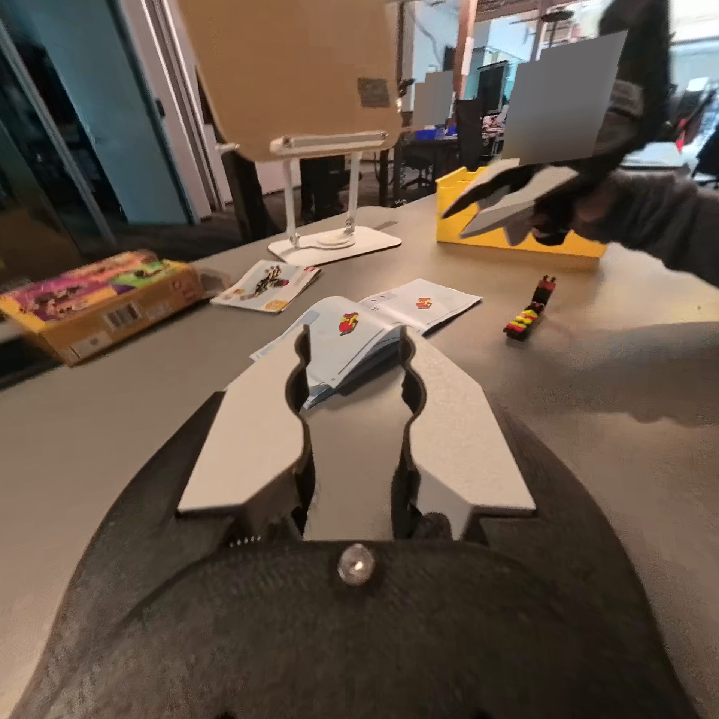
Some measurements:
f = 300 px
Comparing point (608, 445) with point (186, 509), the object at greater depth is point (608, 445).
Point (76, 370) has a depth from the camera of 29.7 centimeters.
The segment joining point (186, 509) and point (151, 449) has a length of 19.8 centimeters.
